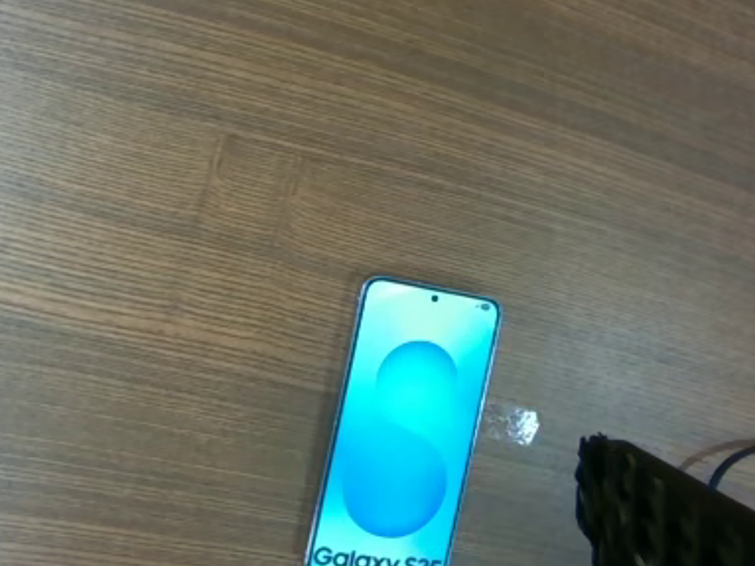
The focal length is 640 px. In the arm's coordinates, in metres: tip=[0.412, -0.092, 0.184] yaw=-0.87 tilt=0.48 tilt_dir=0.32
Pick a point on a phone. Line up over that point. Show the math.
Phone: at (424, 332)
Where the gripper would land: (208, 308)
Offset right in the picture ≈ 0.100 m
Offset up in the picture ≈ -0.011 m
Picture right, in the arm's axes = (cos(yaw), sin(yaw)) = (cos(-0.87), sin(-0.87)) = (0.645, -0.764)
Picture up, in the arm's axes = (-sin(yaw), cos(yaw)) = (0.764, 0.645)
Move = offset right * picture right + offset up * picture up = 0.100 * (0.645, -0.764) + (-0.011) * (0.764, 0.645) = (0.056, -0.083) m
New position = tip + move = (0.412, -0.092) + (0.056, -0.083) = (0.468, -0.175) m
Length of the move = sqrt(0.056^2 + (-0.083)^2) = 0.100 m
Lined up already (within 0.02 m)? 0.100 >= 0.02, so no
